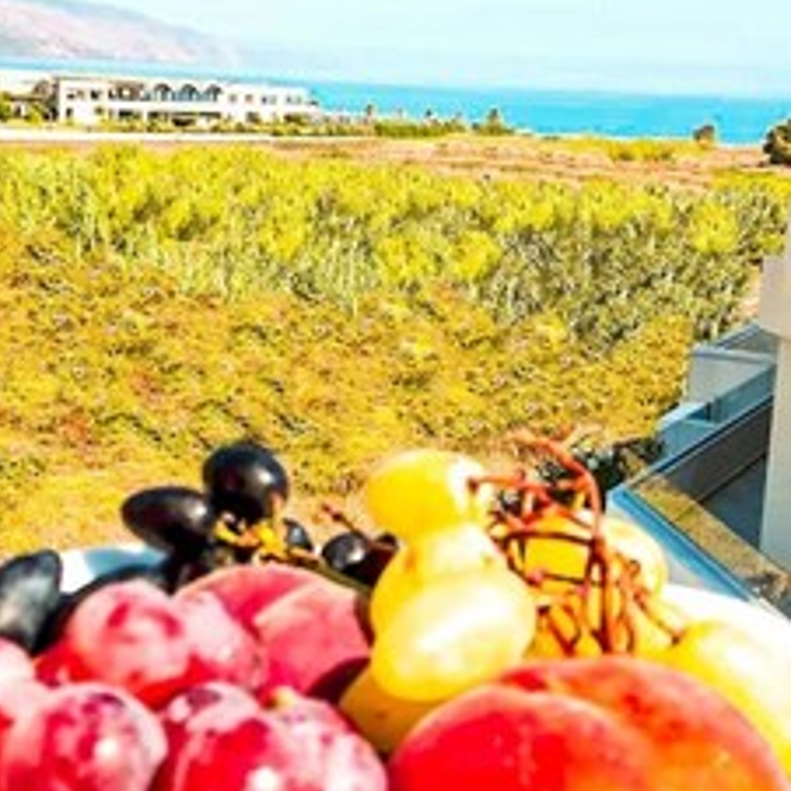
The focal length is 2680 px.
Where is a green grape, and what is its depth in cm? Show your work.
Position in the image: (453, 635)
Edge pixels: (376, 680), (530, 593)
Size in pixels = √((530 - 376)² + (680 - 593)²) = 177 px
True size ≈ 2.4 cm
Depth = focal length × true size / size in pixels = 2680 × 2.4 / 177 = 36.3 cm
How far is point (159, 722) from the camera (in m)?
0.343
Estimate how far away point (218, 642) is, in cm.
35.8
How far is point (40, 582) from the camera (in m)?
0.389
